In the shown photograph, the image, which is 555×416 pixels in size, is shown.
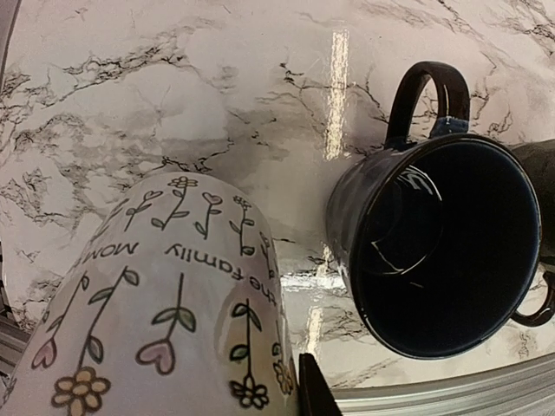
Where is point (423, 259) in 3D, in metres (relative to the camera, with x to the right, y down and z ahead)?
(0.092, 0.030, 0.175)

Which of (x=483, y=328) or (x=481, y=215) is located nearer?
(x=483, y=328)

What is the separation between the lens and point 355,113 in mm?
165

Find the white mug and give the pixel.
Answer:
[165, 295]

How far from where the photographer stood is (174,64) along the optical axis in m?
0.160

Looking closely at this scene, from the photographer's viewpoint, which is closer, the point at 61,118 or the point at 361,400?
the point at 61,118

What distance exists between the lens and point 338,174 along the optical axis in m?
0.171

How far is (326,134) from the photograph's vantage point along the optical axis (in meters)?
0.167

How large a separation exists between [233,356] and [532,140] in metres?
0.248

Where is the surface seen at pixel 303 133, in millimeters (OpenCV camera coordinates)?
(12, -47, 167)

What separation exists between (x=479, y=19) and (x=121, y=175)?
0.281 m

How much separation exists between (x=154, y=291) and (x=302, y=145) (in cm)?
12.7

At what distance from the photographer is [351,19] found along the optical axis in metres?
0.155

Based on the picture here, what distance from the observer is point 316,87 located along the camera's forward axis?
0.163 m

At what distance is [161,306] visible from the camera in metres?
0.062

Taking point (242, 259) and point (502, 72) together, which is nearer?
point (242, 259)

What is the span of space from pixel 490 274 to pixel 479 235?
0.024m

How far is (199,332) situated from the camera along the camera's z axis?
6.1 cm
